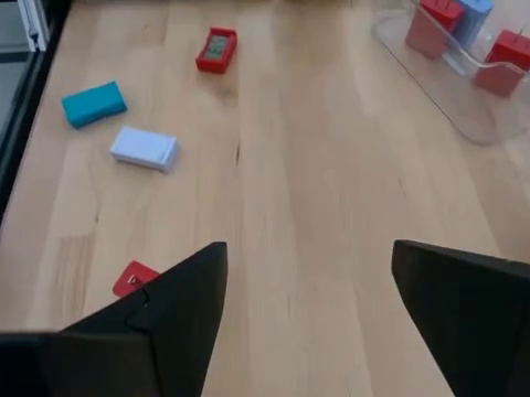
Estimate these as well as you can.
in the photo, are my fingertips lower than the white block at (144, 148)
yes

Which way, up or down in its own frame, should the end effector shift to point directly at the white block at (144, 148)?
down

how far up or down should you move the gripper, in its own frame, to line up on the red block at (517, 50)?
up by 7.0 cm

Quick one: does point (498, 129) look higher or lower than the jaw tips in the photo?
higher

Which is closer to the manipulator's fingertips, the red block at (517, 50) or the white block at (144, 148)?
the white block

